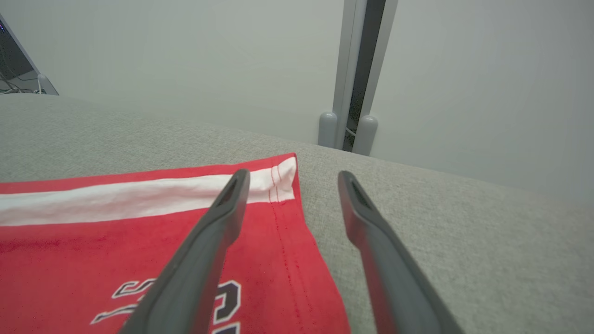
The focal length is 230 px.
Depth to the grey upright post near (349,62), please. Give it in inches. around 17.5 inches
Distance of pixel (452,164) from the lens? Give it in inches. around 20.5 inches
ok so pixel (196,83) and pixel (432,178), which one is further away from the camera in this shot pixel (196,83)
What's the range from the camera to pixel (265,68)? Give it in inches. around 19.7 inches
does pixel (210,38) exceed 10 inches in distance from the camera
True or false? true
